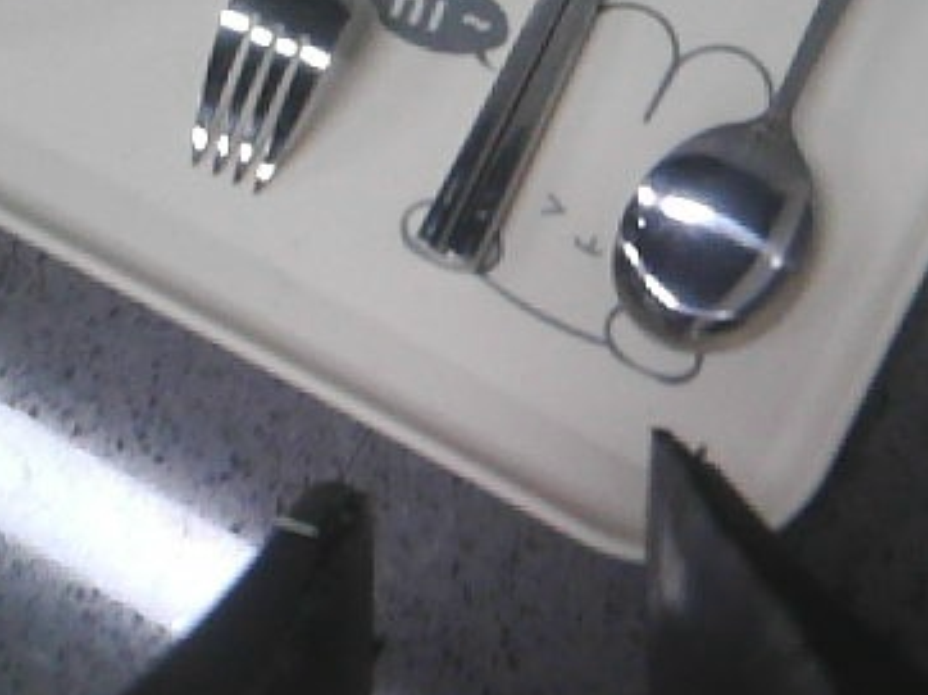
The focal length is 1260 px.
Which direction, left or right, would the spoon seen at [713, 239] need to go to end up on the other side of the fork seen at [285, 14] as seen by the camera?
left

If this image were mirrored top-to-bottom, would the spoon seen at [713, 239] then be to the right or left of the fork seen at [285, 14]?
right

